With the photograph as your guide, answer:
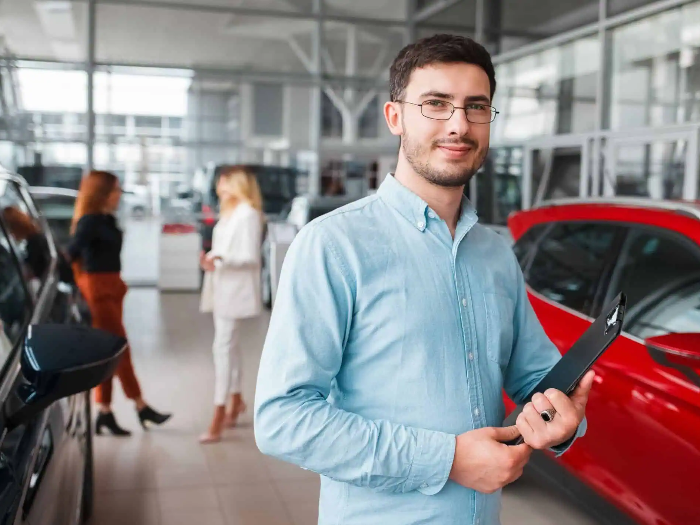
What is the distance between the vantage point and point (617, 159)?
8336 mm

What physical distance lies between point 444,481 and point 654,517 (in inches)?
66.1

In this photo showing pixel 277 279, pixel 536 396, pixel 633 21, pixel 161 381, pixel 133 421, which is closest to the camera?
pixel 536 396

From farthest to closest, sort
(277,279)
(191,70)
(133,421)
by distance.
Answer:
(191,70)
(277,279)
(133,421)

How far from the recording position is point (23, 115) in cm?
1106

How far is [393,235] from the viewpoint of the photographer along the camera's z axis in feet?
4.58

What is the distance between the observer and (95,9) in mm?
11467

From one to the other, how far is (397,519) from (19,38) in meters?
11.4

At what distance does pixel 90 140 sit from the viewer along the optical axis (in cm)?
1139

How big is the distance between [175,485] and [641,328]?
8.05 ft

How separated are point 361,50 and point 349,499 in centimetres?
1183

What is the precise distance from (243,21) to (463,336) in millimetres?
11559

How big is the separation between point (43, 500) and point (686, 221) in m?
2.27

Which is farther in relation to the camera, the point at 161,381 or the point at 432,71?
the point at 161,381

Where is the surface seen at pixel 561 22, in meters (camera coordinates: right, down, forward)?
(2.60, -2.94, 9.63)

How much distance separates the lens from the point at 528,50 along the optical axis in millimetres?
10398

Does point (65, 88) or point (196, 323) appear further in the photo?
point (65, 88)

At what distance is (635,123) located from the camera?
8100 mm

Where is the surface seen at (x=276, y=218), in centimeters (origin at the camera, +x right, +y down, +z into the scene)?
(-112, -68, 1202)

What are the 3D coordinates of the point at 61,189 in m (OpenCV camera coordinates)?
(-3.99, -1.00, 10.95)

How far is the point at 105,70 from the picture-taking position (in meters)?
11.5

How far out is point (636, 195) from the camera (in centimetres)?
798
